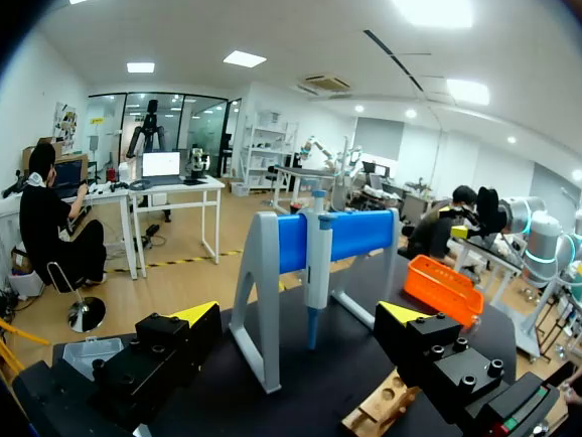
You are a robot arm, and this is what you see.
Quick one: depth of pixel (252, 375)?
Approximately 0.29 m.
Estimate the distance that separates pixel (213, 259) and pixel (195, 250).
Approximately 0.27 m.
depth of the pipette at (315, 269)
Approximately 0.25 m.
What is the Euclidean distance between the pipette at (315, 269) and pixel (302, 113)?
Approximately 5.47 m.
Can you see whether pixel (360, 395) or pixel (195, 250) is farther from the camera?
Pixel (195, 250).
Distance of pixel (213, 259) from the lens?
Approximately 1.98 m.
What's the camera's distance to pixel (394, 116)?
Approximately 4.56 m.
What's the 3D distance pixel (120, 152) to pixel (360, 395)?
Approximately 5.95 m.
